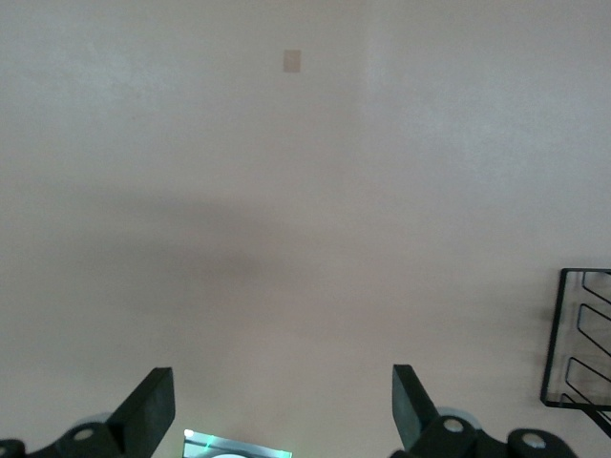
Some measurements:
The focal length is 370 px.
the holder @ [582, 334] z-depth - 22.0 inches.
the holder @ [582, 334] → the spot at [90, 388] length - 32.5 inches.
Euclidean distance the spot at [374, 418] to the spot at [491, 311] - 10.3 inches.
